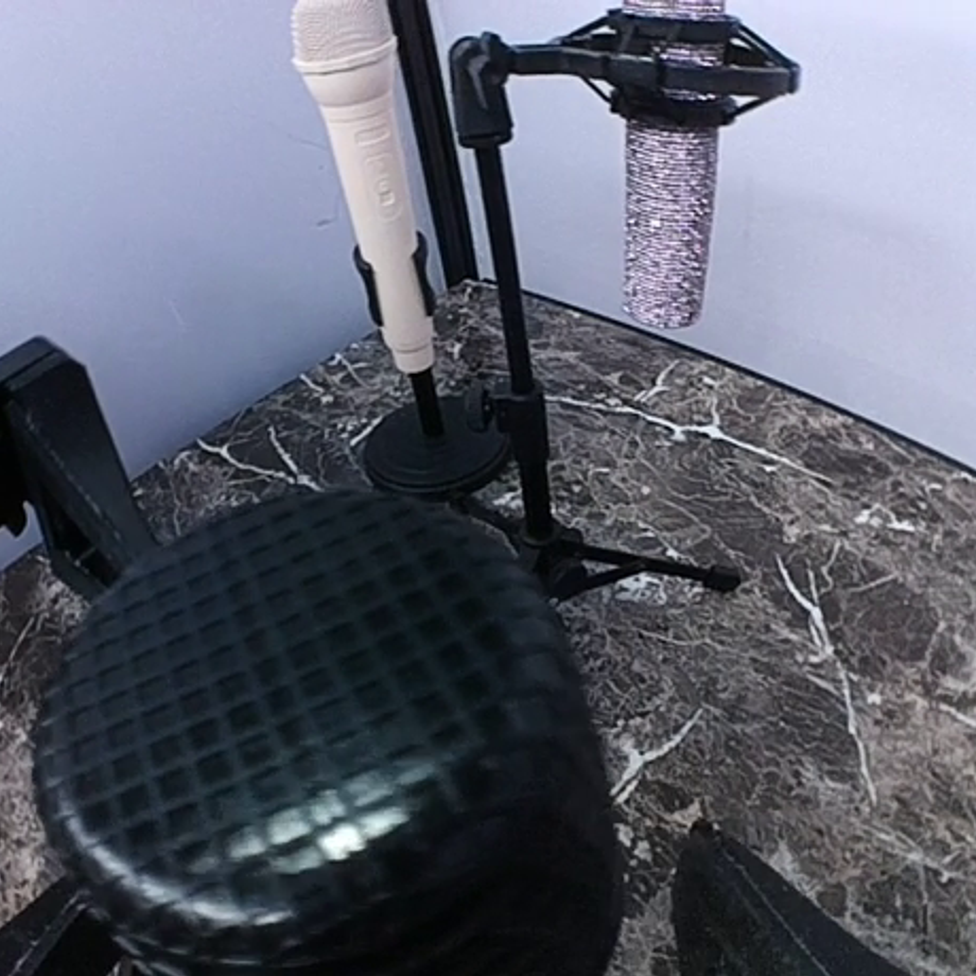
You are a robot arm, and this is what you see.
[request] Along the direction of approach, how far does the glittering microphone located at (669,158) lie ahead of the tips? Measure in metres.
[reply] 0.221
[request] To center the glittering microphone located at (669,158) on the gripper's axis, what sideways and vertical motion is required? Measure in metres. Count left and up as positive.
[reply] -0.097, 0.104
